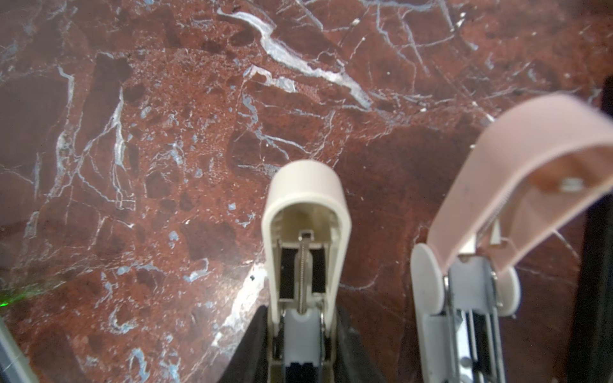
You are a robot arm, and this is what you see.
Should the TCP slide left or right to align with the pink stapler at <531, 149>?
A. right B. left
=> A
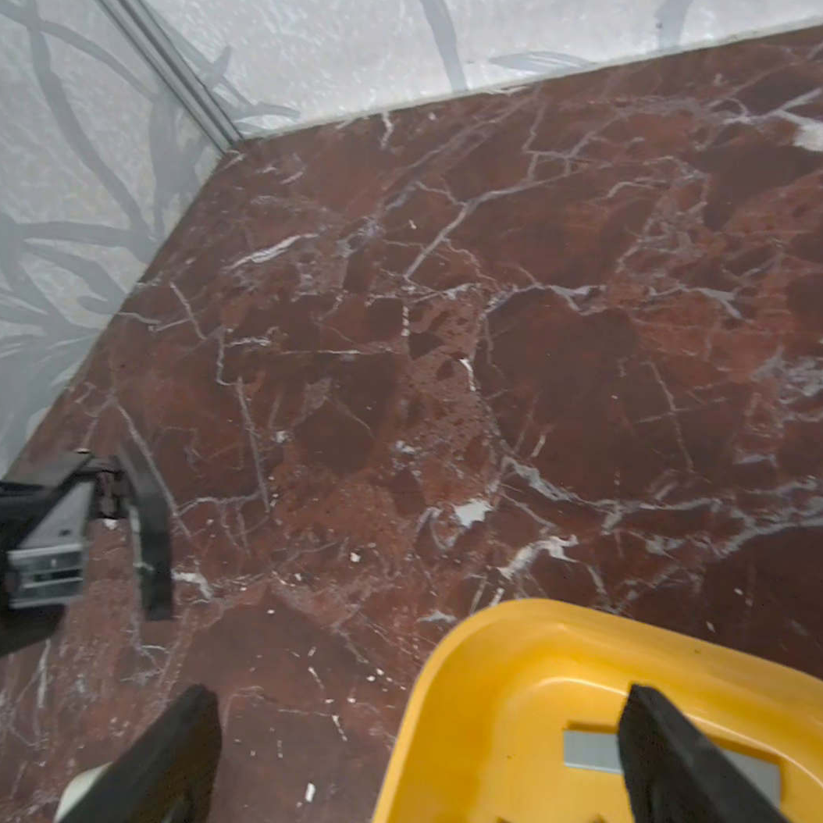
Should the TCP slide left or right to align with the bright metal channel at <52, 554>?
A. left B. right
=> A
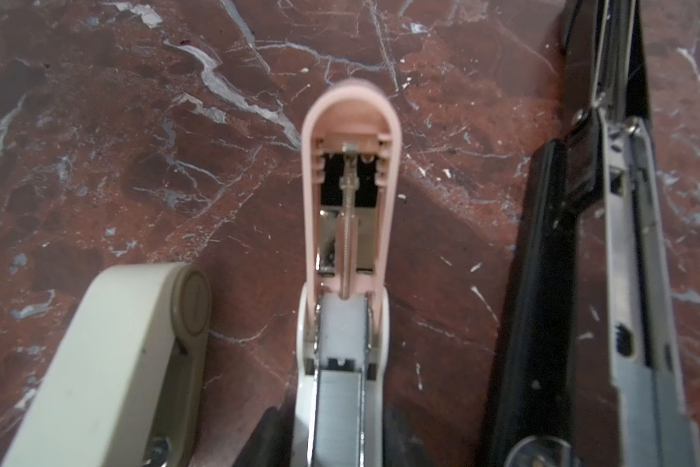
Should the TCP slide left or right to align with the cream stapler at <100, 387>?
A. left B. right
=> A
